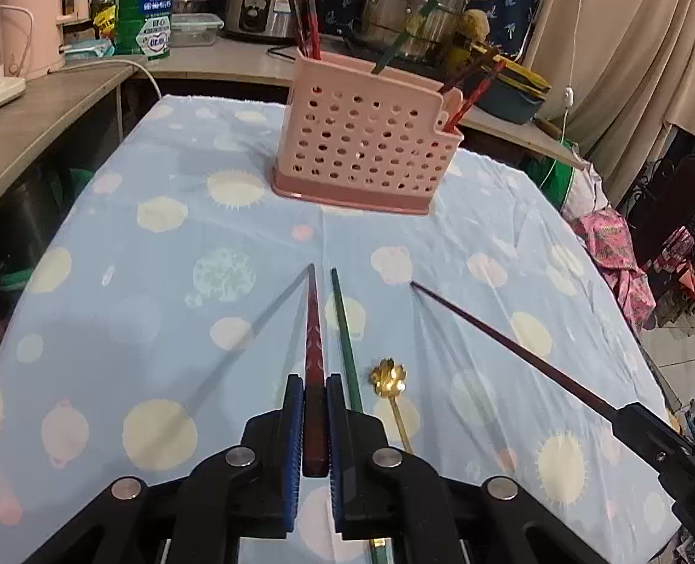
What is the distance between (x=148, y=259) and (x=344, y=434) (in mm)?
249

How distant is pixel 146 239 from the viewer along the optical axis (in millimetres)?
282

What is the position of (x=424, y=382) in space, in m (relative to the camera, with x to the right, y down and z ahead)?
(0.058, 0.075, 0.267)

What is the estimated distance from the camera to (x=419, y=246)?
375mm

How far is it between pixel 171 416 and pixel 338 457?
0.163 meters

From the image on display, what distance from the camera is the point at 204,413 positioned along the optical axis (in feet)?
0.675

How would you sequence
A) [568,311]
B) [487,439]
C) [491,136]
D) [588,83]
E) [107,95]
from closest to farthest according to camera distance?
[487,439]
[568,311]
[107,95]
[491,136]
[588,83]

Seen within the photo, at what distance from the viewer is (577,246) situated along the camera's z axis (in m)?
0.510

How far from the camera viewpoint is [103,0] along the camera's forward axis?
61.1cm

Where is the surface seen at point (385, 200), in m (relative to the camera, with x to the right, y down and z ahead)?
(0.043, -0.090, 0.402)

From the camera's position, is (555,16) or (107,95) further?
(555,16)

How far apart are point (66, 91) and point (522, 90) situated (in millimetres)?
934

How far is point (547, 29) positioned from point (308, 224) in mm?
1224

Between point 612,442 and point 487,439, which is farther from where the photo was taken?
point 612,442

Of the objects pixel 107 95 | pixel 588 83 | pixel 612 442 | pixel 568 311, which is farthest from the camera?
pixel 588 83

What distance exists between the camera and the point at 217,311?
0.259 meters

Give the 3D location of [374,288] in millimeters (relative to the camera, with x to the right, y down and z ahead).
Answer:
(23, 5, 319)

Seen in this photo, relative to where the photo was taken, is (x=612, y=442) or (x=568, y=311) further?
(x=568, y=311)

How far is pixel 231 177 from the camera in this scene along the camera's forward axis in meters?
0.369

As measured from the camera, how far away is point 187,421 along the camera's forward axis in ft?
0.651

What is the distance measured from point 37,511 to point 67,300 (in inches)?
6.27

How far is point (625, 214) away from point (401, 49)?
3.199 feet

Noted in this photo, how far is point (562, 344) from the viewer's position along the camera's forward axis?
34.0 cm
